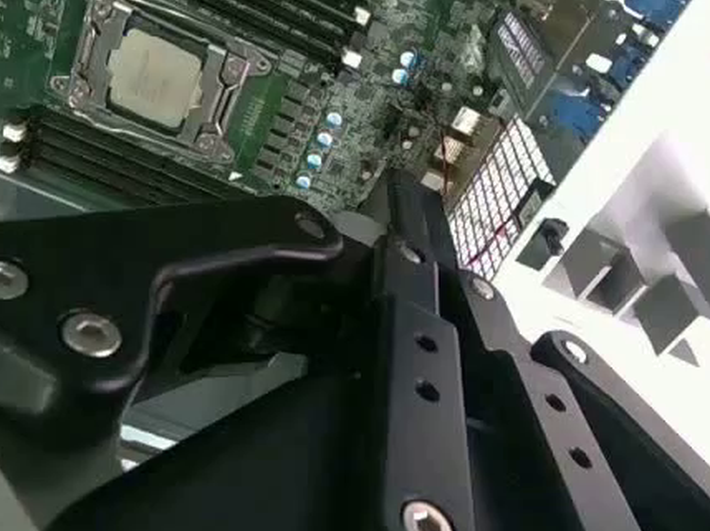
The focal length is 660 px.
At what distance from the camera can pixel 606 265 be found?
14.53 inches

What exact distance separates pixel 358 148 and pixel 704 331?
0.264 metres

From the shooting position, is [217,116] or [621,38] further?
[217,116]

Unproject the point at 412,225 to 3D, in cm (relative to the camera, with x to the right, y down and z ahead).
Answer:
(1.3, -0.9, 14.4)

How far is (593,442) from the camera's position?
0.092m

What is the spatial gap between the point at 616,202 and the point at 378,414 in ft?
1.136

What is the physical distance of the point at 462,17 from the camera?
0.317 m

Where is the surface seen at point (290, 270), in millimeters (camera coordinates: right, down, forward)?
(-11, 1, 110)

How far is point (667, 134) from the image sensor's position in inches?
14.19

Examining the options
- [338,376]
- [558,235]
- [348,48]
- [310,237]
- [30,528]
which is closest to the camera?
[30,528]

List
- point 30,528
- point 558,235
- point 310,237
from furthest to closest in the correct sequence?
1. point 558,235
2. point 310,237
3. point 30,528

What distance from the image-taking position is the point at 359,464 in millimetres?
75

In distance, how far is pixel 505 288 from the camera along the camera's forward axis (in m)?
0.222

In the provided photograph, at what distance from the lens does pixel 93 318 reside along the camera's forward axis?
0.249 ft

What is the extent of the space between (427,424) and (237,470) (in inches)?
0.92

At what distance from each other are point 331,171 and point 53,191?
0.162 m

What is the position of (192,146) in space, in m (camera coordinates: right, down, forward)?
(-0.088, -0.065, 0.357)

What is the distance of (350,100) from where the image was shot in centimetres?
34.3

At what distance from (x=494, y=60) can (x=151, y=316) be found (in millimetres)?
284

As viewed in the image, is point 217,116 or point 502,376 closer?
point 502,376

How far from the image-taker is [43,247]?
0.270ft

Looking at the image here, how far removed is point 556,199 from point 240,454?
15.5 centimetres

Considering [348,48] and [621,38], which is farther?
[348,48]
